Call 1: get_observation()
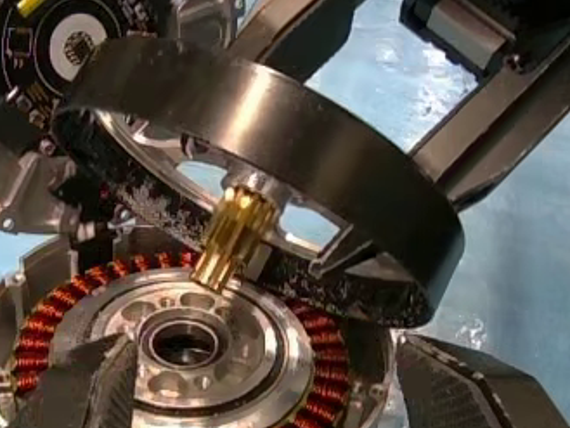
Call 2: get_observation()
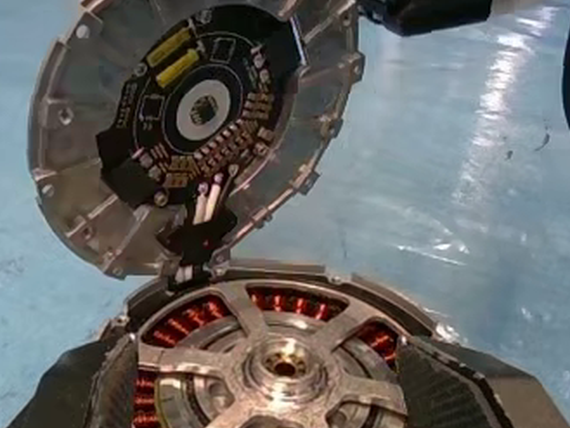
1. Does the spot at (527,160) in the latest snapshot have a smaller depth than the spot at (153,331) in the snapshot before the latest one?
No.
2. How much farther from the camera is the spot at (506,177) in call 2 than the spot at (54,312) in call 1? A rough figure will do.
19 cm.
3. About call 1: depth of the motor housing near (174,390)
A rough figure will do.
Approx. 14 cm.
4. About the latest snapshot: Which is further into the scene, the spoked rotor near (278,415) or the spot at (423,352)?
The spoked rotor near (278,415).
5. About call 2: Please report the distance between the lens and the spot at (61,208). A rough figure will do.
Approx. 14 cm.
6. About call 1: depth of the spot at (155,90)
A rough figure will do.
Approx. 11 cm.
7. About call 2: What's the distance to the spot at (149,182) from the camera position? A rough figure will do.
Approx. 16 cm.
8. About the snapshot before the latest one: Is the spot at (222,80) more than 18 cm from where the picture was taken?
No.
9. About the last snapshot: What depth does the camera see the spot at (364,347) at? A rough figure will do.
Approx. 17 cm.
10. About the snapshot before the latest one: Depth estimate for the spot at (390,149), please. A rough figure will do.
Approx. 11 cm.
